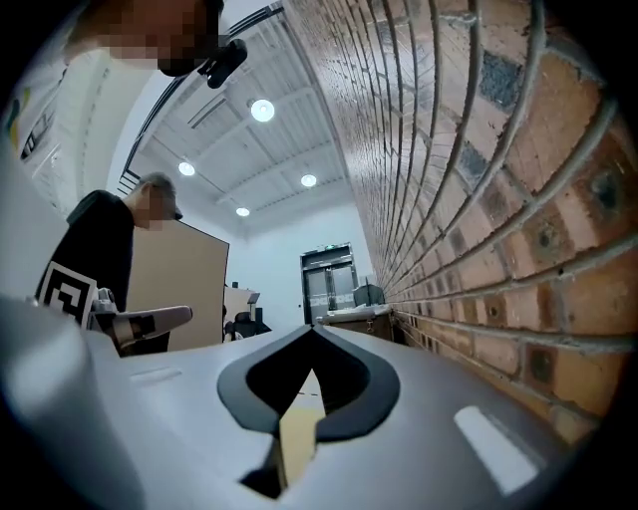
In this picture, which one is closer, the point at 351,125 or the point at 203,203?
the point at 351,125

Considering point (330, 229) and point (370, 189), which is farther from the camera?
point (330, 229)

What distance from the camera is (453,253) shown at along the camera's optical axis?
0.735ft

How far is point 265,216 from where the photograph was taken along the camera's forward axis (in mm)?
6427

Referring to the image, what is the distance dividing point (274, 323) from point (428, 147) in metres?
5.538

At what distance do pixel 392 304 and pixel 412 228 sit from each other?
1032 mm

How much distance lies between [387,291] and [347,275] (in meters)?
3.150

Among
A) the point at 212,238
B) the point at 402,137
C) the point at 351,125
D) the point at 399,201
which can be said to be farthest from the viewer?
the point at 212,238

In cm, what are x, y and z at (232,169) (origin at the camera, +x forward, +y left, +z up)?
(442.8, 294.8, 283.4)

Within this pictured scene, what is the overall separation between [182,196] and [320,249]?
16.766ft

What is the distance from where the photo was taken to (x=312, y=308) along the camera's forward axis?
4.655 meters

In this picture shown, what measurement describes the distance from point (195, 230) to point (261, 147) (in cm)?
424.1

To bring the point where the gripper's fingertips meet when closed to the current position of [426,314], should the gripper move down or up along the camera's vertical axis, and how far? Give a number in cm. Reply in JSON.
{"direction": "down", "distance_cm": 15.3}

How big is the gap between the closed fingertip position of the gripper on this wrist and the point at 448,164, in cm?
28.8

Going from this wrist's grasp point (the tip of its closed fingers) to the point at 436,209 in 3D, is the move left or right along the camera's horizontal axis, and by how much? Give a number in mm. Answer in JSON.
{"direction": "right", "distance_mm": 246}

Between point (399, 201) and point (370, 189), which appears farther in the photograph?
point (370, 189)

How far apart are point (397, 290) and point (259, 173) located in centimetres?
558.5

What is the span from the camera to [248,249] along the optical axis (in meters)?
6.175

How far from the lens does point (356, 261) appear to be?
4.577 meters

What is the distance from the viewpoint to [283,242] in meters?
5.685

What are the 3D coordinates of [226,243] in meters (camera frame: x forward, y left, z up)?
(1.398, 0.930, 0.082)

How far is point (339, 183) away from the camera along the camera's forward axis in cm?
573.8

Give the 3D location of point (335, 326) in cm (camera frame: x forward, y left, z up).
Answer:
(74.1, -9.2, -39.4)

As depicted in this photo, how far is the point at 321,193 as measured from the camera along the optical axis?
5.845 meters

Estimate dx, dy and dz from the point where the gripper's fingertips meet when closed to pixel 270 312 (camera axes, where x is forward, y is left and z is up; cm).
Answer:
(485.8, 166.2, -209.5)

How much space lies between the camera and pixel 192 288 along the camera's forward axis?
97.3 centimetres

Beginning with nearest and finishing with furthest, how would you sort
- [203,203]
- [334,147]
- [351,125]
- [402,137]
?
[402,137]
[351,125]
[334,147]
[203,203]
